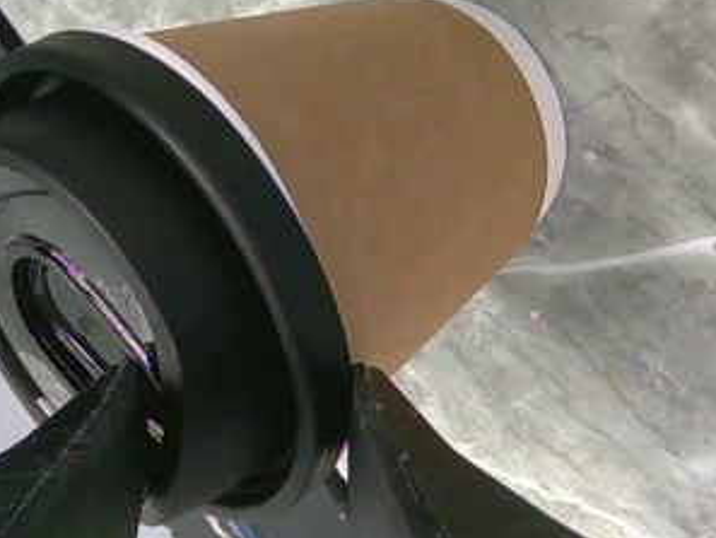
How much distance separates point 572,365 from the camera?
228mm

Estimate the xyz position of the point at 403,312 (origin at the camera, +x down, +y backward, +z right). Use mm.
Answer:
(7, -153, 7)

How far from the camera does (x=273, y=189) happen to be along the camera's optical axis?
0.432 feet

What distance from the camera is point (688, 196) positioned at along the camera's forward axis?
0.192 m

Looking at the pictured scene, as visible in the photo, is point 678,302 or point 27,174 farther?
point 678,302

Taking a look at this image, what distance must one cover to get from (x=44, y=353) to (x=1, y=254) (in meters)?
0.019

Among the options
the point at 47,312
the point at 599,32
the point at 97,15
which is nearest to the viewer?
the point at 47,312

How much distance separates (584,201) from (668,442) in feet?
0.193

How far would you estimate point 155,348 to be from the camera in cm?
13.1

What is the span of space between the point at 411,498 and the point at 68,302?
0.268 feet

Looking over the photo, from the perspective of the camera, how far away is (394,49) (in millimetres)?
171

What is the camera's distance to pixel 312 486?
5.79 inches

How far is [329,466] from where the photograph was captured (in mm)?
145

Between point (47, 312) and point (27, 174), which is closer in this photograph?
point (27, 174)

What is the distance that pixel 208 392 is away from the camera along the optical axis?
0.131m

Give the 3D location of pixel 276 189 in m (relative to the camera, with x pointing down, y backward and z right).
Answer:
(-0.011, -0.132, -0.012)

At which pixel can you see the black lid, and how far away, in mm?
(128, 302), 136 mm

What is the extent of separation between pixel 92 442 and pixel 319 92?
68 mm
